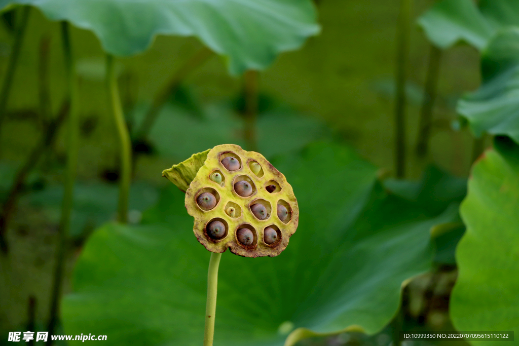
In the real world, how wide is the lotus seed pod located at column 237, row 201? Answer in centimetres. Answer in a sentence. The lotus seed pod located at column 237, row 201 measures 9.7 cm across.
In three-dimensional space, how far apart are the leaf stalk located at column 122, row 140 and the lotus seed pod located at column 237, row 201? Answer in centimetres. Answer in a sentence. In the real scene, the leaf stalk located at column 122, row 140 and the lotus seed pod located at column 237, row 201 are separated by 37.0 cm, point to point.
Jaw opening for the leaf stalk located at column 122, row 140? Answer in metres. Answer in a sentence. Side to side, the width of the leaf stalk located at column 122, row 140 is about 0.010 m.
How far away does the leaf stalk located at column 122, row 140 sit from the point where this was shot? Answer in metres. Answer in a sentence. In this image, the depth of the leaf stalk located at column 122, row 140 is roughly 0.726 m.
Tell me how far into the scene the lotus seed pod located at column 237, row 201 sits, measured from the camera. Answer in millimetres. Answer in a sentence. The estimated depth of the lotus seed pod located at column 237, row 201 from the camera is 403 mm.
